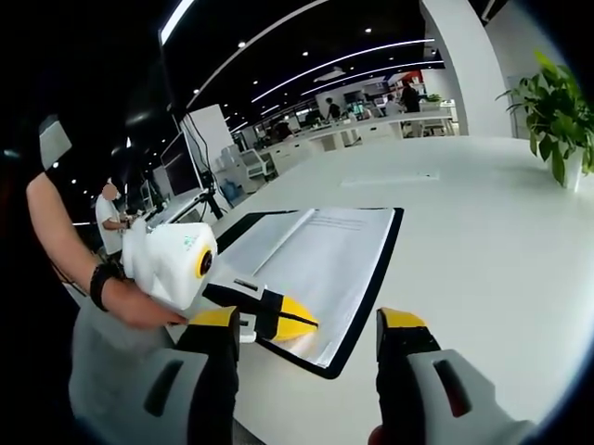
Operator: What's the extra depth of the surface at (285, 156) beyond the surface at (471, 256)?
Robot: Approximately 2725 millimeters
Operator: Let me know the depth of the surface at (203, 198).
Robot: Approximately 641 millimeters
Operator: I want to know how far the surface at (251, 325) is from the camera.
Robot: Approximately 161 millimeters
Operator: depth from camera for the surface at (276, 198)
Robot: Approximately 672 millimeters
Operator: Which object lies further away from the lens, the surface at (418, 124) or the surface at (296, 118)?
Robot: The surface at (296, 118)
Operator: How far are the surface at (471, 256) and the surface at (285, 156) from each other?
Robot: Approximately 3002 millimeters
